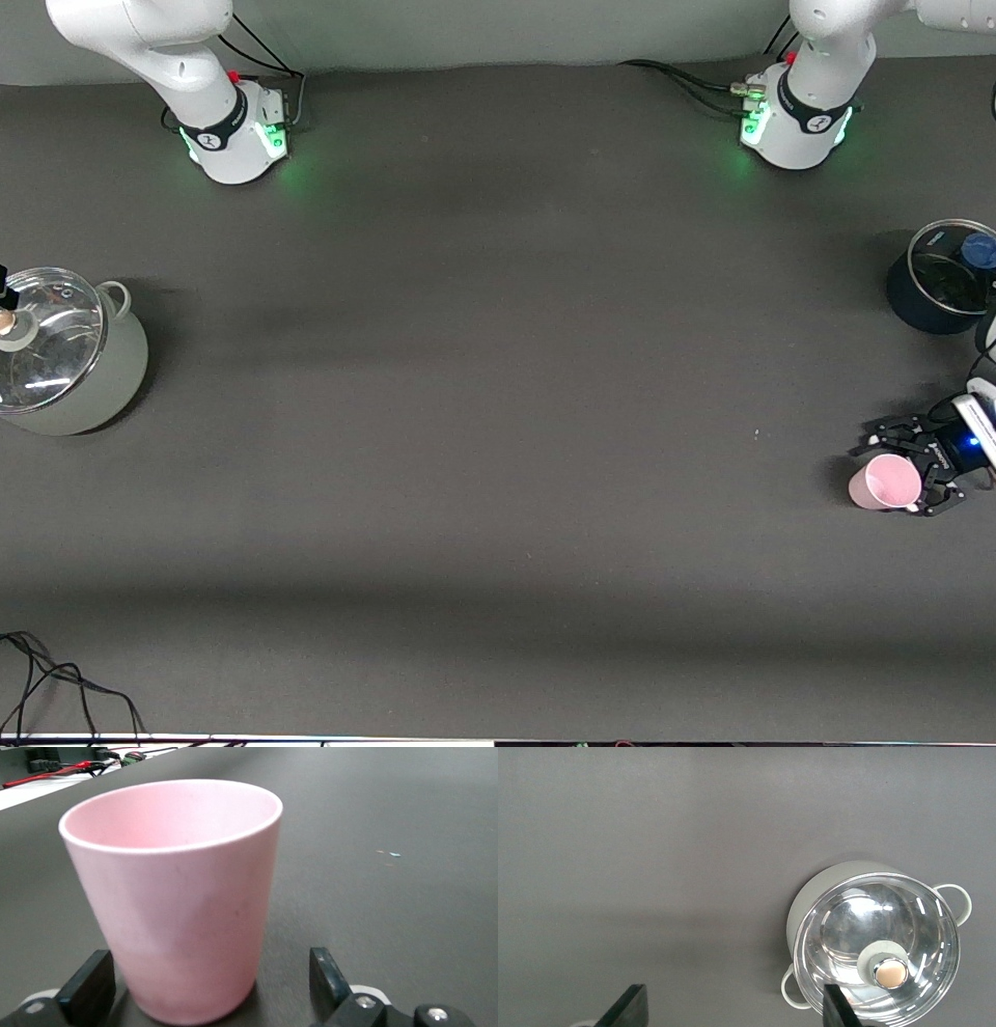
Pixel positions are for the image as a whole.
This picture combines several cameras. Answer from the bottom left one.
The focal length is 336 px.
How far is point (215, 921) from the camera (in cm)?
10.4
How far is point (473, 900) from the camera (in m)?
0.20
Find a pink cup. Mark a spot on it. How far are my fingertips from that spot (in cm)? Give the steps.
Where the fingertips would meet: at (213, 971), depth ≈ 16.4 cm
Pink cup: at (176, 897), depth ≈ 9.4 cm
Forward = object depth − fingertip depth = 9.4 − 16.4 = -7.0 cm
Right of the fingertips ≈ -0.6 cm
Down from the fingertips ≈ -4.7 cm
Straight-line distance = √(forward² + right² + down²) = √((-7.0)² + (-0.6)² + (-4.7)²) = 8.5 cm
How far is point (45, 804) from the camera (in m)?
0.41
